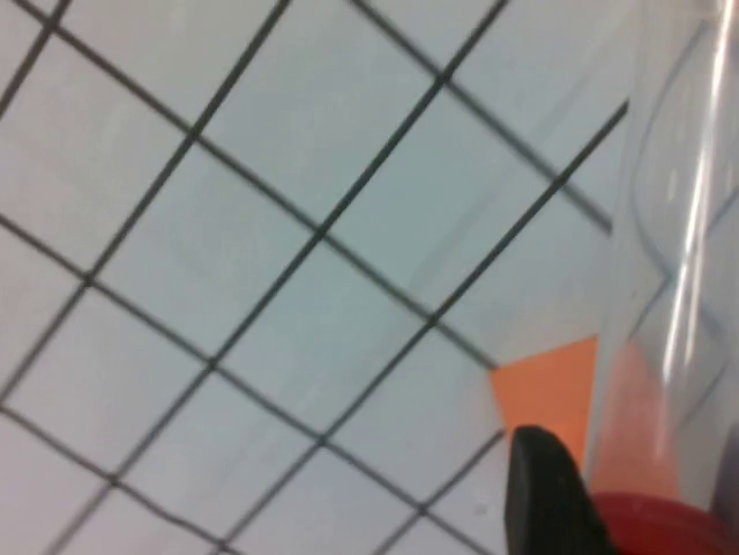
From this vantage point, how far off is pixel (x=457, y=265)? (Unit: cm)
Approximately 22.6 cm.
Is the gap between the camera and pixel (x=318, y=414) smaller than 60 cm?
Yes
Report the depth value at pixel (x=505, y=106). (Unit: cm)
Roughly 20.6 cm.
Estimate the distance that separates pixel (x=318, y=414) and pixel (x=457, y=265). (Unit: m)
Just about 0.071 m.
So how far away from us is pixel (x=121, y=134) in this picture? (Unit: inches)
Around 8.1 in.
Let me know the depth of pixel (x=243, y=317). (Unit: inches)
Estimated at 9.0 in.
